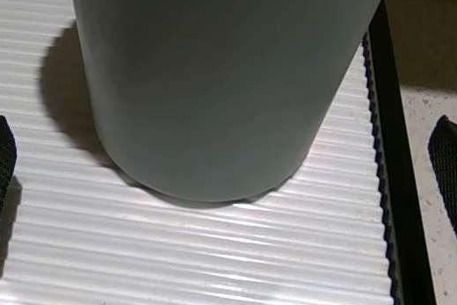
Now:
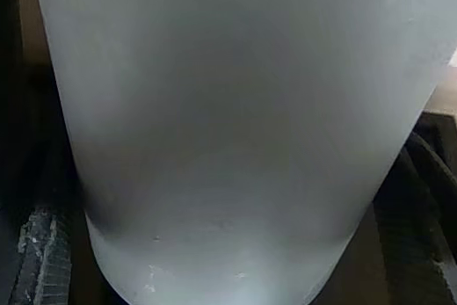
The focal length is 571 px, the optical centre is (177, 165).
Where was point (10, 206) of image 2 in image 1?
on the gripper
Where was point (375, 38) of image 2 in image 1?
out of view
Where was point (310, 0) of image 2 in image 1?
out of view
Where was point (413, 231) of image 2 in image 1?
on the gripper
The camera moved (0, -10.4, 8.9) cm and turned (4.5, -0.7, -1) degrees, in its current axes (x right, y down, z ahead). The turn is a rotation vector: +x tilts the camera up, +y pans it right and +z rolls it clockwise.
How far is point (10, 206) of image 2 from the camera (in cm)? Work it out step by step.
Same point in image 1: it moves with the camera, so can't triangulate
Estimated depth ≈ 10.5 cm
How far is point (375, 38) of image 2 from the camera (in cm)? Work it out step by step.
Same point in image 1: out of view, so can't triangulate
Estimated depth ≈ 6.7 cm
